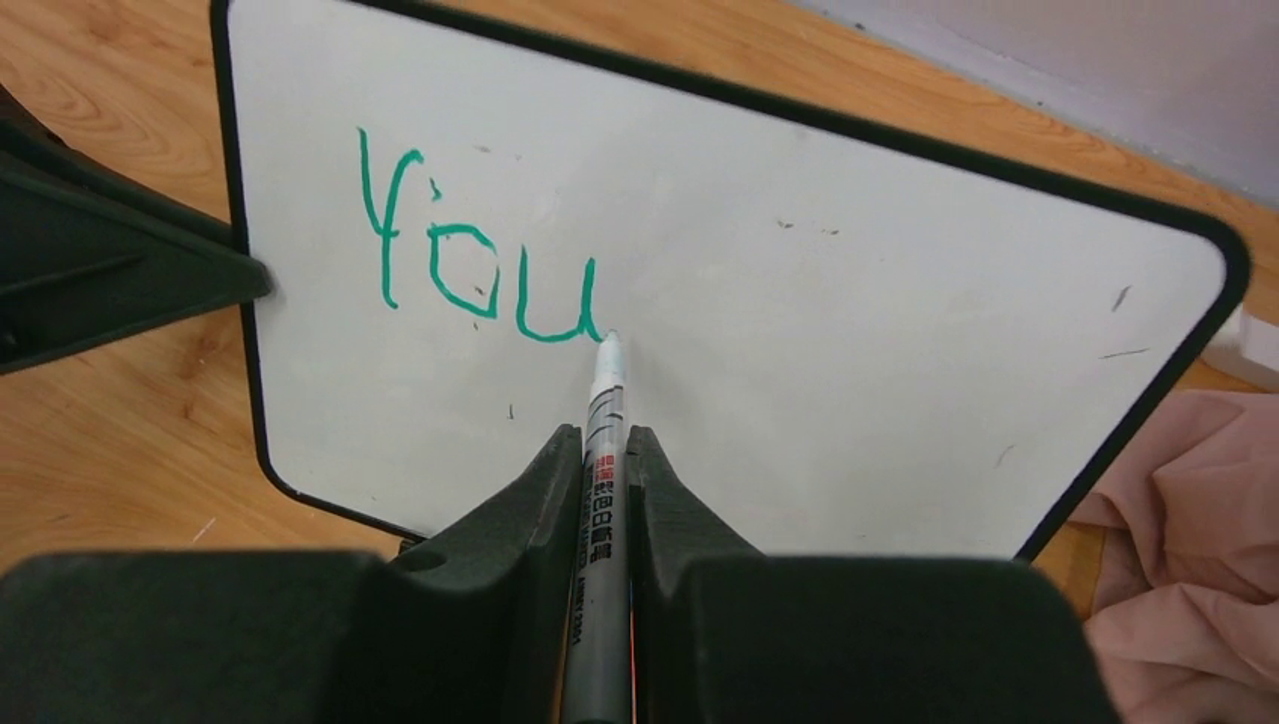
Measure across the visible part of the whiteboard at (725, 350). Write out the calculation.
Actual size ≈ 29.5 cm
Opposite edges: (235, 220), (1114, 454)
Apparent size = √((1114 − 235)² + (454 − 220)²) = 910 px
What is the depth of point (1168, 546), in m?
0.281
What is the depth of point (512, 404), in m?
0.237
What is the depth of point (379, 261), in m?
0.218
